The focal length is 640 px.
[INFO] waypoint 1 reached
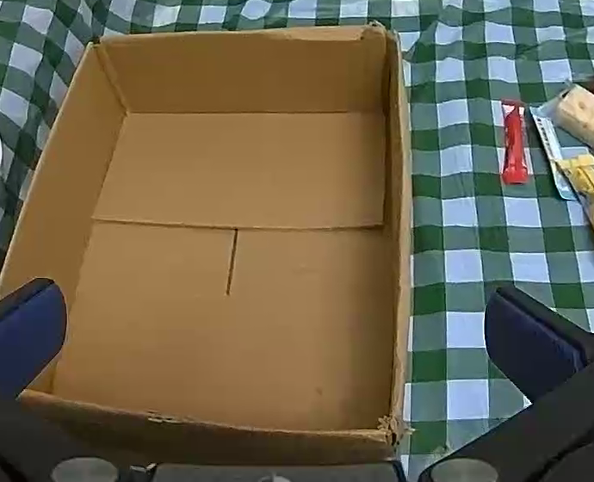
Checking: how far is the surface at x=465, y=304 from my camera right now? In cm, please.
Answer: 51.5 centimeters
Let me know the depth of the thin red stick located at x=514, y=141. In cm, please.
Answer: 59.2 centimeters
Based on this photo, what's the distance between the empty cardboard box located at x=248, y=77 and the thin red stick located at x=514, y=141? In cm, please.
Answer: 26.2 centimeters
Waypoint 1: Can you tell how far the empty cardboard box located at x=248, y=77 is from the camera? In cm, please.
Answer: 58.1 centimeters
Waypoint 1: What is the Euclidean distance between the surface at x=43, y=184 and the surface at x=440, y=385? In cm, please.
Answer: 34.7 centimeters
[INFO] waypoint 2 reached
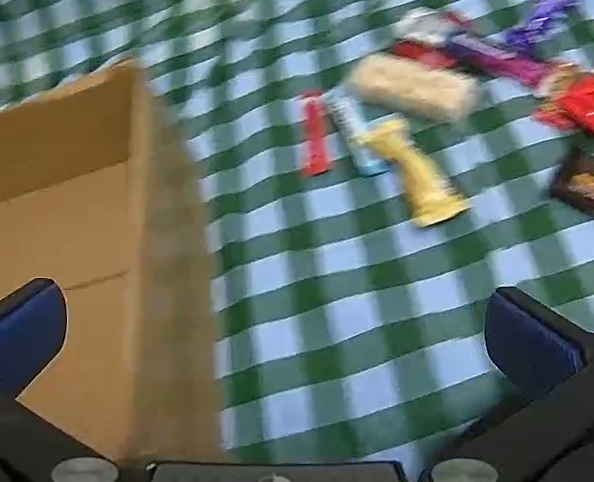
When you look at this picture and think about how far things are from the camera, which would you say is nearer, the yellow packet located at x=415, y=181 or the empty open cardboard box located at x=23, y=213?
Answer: The yellow packet
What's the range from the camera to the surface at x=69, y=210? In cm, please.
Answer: 58.0 centimeters
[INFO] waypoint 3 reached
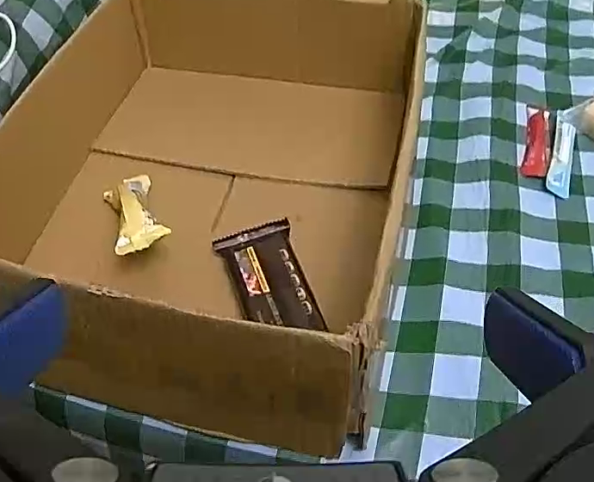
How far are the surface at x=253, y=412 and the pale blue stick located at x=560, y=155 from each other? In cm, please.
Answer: 35.9 centimeters
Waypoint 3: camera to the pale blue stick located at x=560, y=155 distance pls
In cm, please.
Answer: 54.4 centimeters
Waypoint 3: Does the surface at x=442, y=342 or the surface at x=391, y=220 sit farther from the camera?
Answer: The surface at x=442, y=342
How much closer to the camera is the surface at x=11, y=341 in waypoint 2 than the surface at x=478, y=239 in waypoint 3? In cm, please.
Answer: 38.5 centimeters
